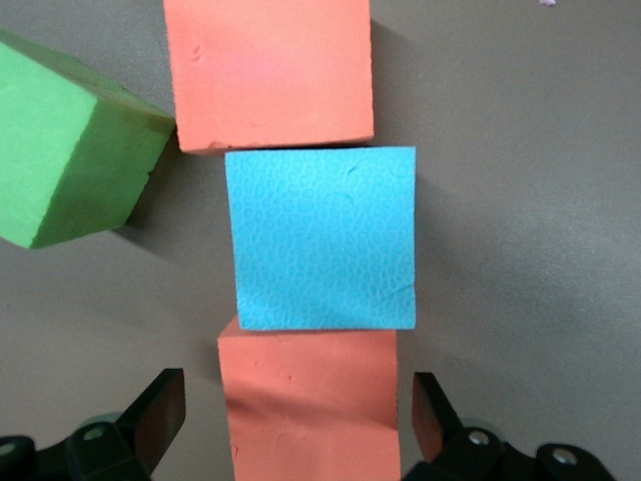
[request] The surface at (568, 353) is how far from the camera? Answer in a sentence.
[reply] From the lens, the surface at (568, 353) is about 18.8 cm away.
[request] Work out how far the surface at (106, 16) is from the camera's viewpoint. Answer in a sentence.
[reply] The depth at the surface at (106, 16) is 17.4 cm.
[request] Where along the depth axis is the surface at (427, 353), counting from the camera? Answer in a sentence.
[reply] The camera is separated from the surface at (427, 353) by 19.3 cm.
[request] is the surface at (75, 232) nearer to camera compared to the surface at (467, 210)
[reply] Yep
[request] Work out whether the surface at (91, 279) or the surface at (495, 23) is the more distant one. Answer in a sentence.
[reply] Of the surface at (91, 279) and the surface at (495, 23), the one farther from the camera is the surface at (91, 279).
